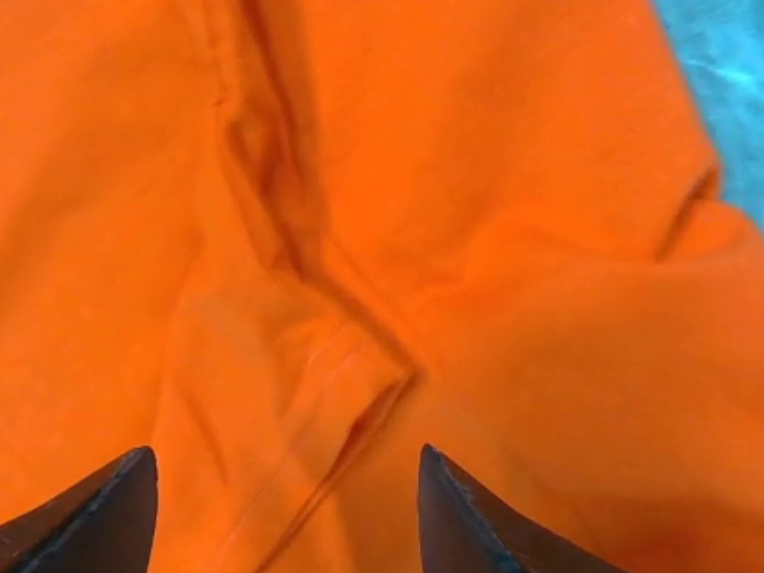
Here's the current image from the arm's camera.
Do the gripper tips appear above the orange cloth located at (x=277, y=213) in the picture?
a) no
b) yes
a)
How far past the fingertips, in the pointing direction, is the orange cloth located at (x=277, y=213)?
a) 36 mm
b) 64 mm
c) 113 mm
b)
